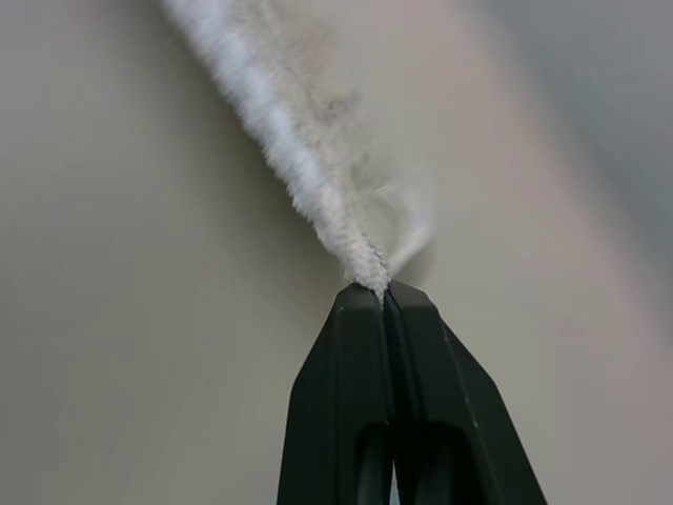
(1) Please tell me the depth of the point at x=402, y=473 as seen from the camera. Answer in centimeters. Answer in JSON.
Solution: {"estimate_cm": 6.5}
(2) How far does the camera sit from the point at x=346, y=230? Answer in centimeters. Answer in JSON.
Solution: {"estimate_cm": 9.5}
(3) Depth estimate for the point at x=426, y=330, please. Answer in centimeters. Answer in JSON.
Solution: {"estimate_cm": 7.1}
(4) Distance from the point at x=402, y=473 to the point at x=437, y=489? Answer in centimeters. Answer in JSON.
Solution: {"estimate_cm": 0.6}
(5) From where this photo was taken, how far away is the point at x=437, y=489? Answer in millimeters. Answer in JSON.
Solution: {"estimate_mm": 61}
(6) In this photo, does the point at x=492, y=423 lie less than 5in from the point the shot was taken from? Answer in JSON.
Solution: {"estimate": true}
